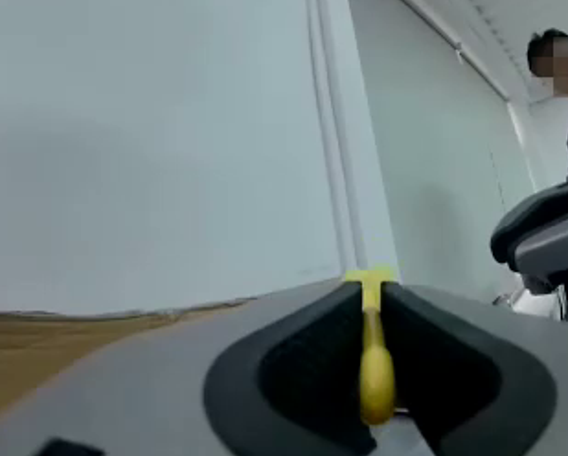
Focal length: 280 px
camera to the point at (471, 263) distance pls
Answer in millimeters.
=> 1204 millimeters.
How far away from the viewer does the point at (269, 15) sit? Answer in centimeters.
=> 47.3 centimeters.
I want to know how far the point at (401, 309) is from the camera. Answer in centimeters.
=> 9.3 centimeters.
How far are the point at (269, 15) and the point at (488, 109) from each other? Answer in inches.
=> 103.2 inches.
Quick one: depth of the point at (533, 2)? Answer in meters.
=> 1.377 meters.
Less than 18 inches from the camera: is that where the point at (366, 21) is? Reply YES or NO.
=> NO.
